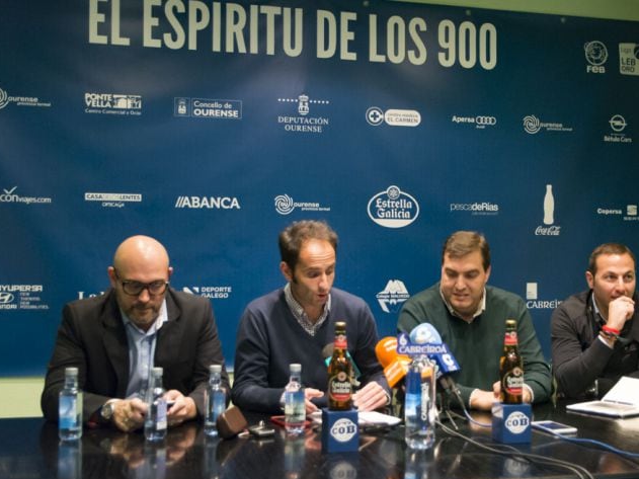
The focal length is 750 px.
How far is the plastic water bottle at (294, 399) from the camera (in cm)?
220.1
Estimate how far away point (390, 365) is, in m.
2.339
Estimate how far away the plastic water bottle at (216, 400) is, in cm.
224.4
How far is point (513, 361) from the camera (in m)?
2.096
